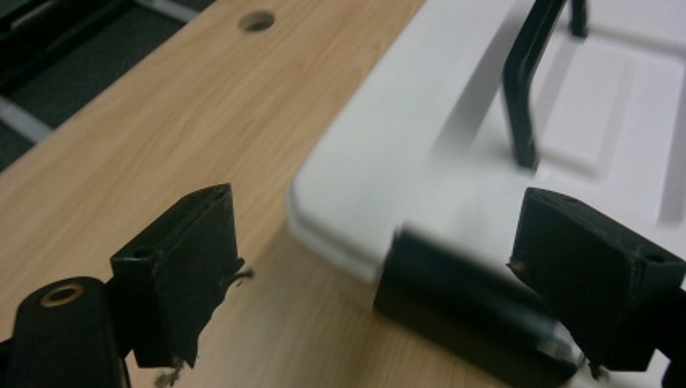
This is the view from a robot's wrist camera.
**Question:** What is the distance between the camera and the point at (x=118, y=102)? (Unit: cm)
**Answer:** Looks like 41.0 cm.

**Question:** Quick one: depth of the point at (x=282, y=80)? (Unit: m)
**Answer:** Close to 0.401 m.

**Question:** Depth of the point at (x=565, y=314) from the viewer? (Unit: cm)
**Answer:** Close to 8.0 cm.

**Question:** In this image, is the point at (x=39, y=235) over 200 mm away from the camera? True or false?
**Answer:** True.

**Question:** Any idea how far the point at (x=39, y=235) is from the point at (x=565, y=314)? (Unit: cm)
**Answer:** The distance is about 41.6 cm.

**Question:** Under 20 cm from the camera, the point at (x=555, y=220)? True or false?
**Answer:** True.

